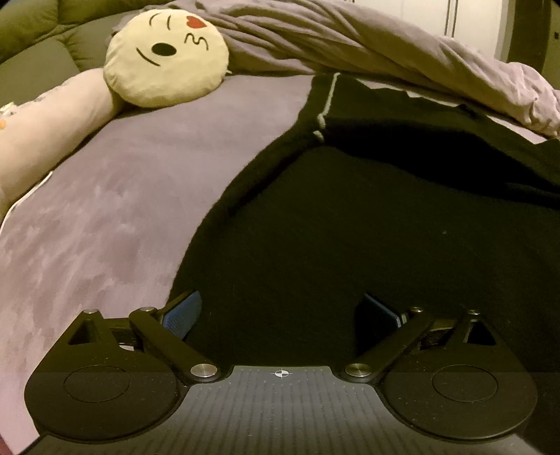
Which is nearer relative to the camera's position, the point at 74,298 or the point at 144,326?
the point at 144,326

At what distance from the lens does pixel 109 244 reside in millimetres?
193

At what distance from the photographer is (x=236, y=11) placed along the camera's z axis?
0.489m

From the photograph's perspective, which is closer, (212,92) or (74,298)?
(74,298)

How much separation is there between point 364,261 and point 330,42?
556 mm

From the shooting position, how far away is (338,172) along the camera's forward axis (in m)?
0.228

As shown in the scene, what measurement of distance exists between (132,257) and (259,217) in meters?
0.108

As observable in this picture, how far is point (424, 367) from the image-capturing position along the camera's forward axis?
0.188ft

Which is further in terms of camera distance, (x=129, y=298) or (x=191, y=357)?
(x=129, y=298)

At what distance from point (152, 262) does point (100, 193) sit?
0.141 metres

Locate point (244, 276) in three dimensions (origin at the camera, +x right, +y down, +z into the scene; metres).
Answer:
(-0.022, 0.026, 0.154)

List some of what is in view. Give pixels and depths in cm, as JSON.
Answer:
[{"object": "black garment", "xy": [368, 224], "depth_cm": 18.5}, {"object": "purple bed", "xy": [105, 217], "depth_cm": 21.7}]

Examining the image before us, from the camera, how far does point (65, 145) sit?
11.79 inches

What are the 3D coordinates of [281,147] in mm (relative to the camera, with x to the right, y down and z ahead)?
(1, -79, 236)

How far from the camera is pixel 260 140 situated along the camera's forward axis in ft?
0.986

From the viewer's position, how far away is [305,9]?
459mm

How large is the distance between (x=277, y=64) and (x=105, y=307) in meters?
0.587

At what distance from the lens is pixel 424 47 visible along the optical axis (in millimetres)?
400
